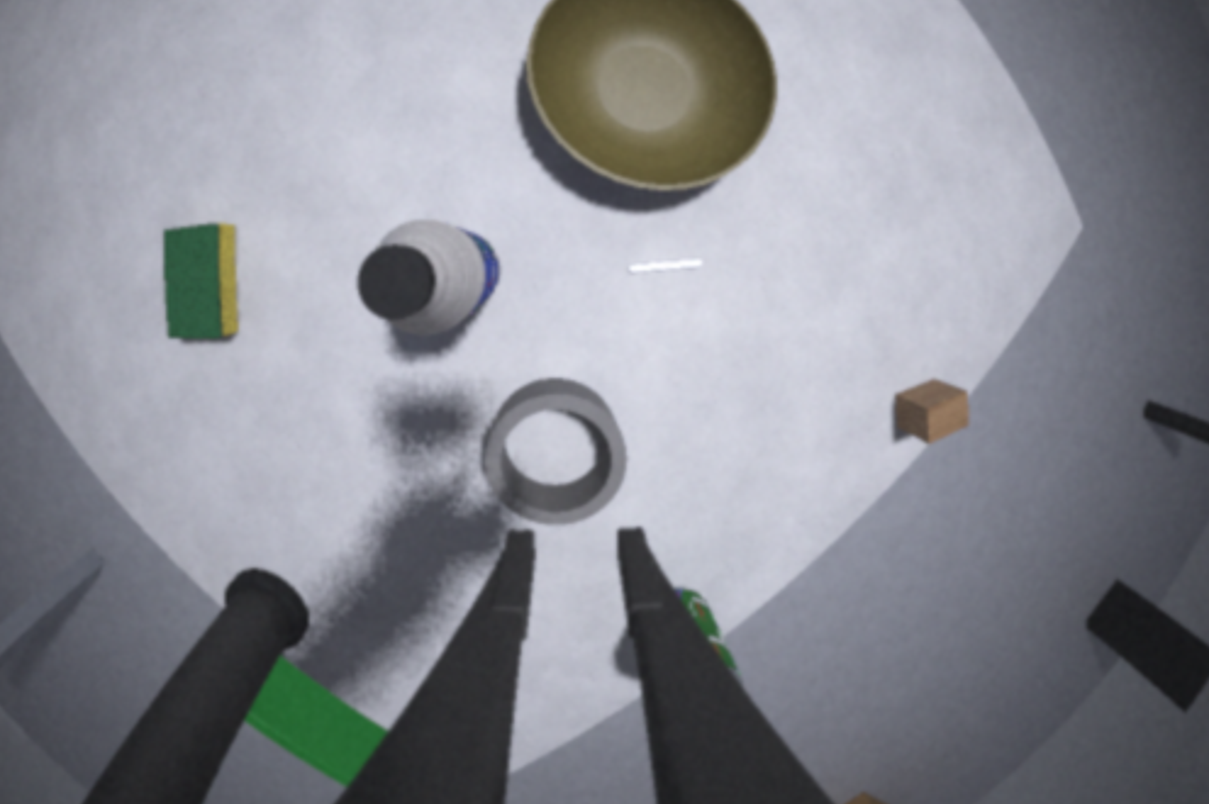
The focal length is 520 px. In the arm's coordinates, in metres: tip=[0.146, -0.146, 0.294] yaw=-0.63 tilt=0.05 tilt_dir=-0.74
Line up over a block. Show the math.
Block: pixel (932, 410)
Going straight down, the gripper lands at: (554, 363)
Error right in the picture ~ 0.308 m
Error up in the picture ~ -0.038 m
Picture right, in the arm's axes = (cos(yaw), sin(yaw)) = (cos(-0.63), sin(-0.63)) = (0.808, -0.589)
Picture up, in the arm's axes = (-sin(yaw), cos(yaw)) = (0.589, 0.808)
Move = error right * picture right + error up * picture up = 0.308 * (0.808, -0.589) + (-0.038) * (0.589, 0.808) = (0.226, -0.212) m
New position = tip + move = (0.146, -0.146) + (0.226, -0.212) = (0.372, -0.358) m
Distance to move = sqrt(0.226**2 + (-0.212)**2) = 0.310 m
Lined up before the move (within 0.02 m)? 0.310 >= 0.02, so no
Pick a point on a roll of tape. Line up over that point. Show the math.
Roll of tape: pixel (569, 493)
Going straight down, the gripper lands at: (554, 363)
Error right in the picture ~ 0.008 m
Error up in the picture ~ -0.096 m
Picture right, in the arm's axes = (cos(yaw), sin(yaw)) = (cos(-0.63), sin(-0.63)) = (0.808, -0.589)
Picture up, in the arm's axes = (-sin(yaw), cos(yaw)) = (0.589, 0.808)
Move = error right * picture right + error up * picture up = 0.008 * (0.808, -0.589) + (-0.096) * (0.589, 0.808) = (-0.050, -0.082) m
New position = tip + move = (0.146, -0.146) + (-0.050, -0.082) = (0.096, -0.228) m
Distance to move = sqrt((-0.050)**2 + (-0.082)**2) = 0.096 m
Lined up before the move (within 0.02 m)? 0.096 >= 0.02, so no
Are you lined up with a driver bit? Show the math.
Driver bit: pixel (664, 264)
Going straight down, the gripper lands at: (554, 363)
Error right in the picture ~ 0.081 m
Error up in the picture ~ 0.072 m
Picture right, in the arm's axes = (cos(yaw), sin(yaw)) = (cos(-0.63), sin(-0.63)) = (0.808, -0.589)
Picture up, in the arm's axes = (-sin(yaw), cos(yaw)) = (0.589, 0.808)
Move = error right * picture right + error up * picture up = 0.081 * (0.808, -0.589) + 0.072 * (0.589, 0.808) = (0.108, 0.010) m
New position = tip + move = (0.146, -0.146) + (0.108, 0.010) = (0.254, -0.136) m
Distance to move = sqrt(0.108**2 + 0.010**2) = 0.108 m
Lined up (within 0.02 m)? 0.108 >= 0.02, so no
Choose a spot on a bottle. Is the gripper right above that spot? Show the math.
Bottle: pixel (410, 276)
Going straight down, the gripper lands at: (554, 363)
Error right in the picture ~ -0.058 m
Error up in the picture ~ 0.073 m
Picture right, in the arm's axes = (cos(yaw), sin(yaw)) = (cos(-0.63), sin(-0.63)) = (0.808, -0.589)
Picture up, in the arm's axes = (-sin(yaw), cos(yaw)) = (0.589, 0.808)
Move = error right * picture right + error up * picture up = -0.058 * (0.808, -0.589) + 0.073 * (0.589, 0.808) = (-0.004, 0.093) m
New position = tip + move = (0.146, -0.146) + (-0.004, 0.093) = (0.142, -0.053) m
Distance to move = sqrt((-0.004)**2 + 0.093**2) = 0.093 m
Lined up (within 0.02 m)? 0.093 >= 0.02, so no
